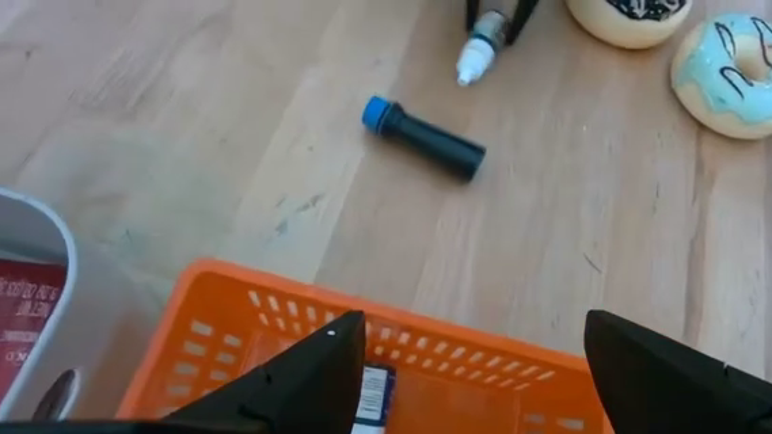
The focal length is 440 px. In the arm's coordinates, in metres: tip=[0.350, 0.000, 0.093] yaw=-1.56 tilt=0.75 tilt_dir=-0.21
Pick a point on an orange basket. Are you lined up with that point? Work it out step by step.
Orange basket: pixel (402, 393)
Where the gripper would land if lowered vertically: (424, 363)
Error right in the picture ~ -0.005 m
Error up in the picture ~ -0.010 m
Picture right, in the arm's axes = (cos(yaw), sin(yaw)) = (cos(-1.56), sin(-1.56)) = (0.011, -1.000)
Picture up, in the arm's axes = (-sin(yaw), cos(yaw)) = (1.000, 0.011)
Move = error right * picture right + error up * picture up = -0.005 * (0.011, -1.000) + (-0.010) * (1.000, 0.011) = (-0.010, 0.005) m
Target = tip + move = (0.350, 0.000) + (-0.010, 0.005) = (0.340, 0.005) m
Distance to move = sqrt((-0.010)**2 + 0.005**2) = 0.011 m
Lined up (within 0.02 m)? 0.011 < 0.02, so yes
